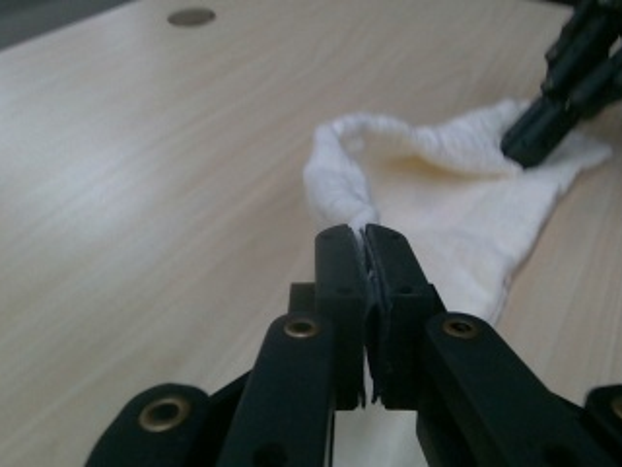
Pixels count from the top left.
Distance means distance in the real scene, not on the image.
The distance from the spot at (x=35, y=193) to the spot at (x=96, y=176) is 1.4 inches.
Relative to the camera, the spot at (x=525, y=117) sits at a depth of 10.2 inches.
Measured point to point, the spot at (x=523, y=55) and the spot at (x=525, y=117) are 6.1 inches apart.
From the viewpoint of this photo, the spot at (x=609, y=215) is 9.5 inches away.
